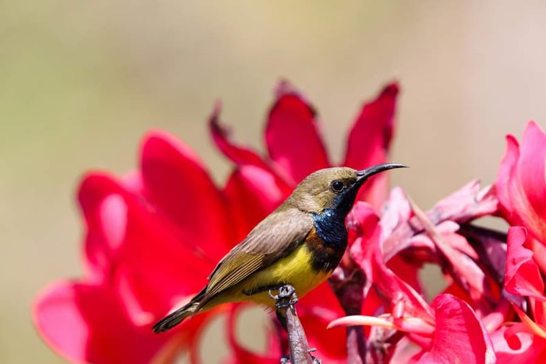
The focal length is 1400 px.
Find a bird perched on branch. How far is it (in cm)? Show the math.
Location: (286, 245)
Edge pixels: (155, 331), (392, 163)
Apparent span = √((392 - 155)² + (331 - 163)²) = 291 px
Physical span ≈ 10.6 cm
Distance = focal length · physical span / apparent span = 1400 · 10.6 / 291 = 51.0 cm
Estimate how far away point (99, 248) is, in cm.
55.5
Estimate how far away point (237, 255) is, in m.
0.51
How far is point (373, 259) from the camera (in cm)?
44.7
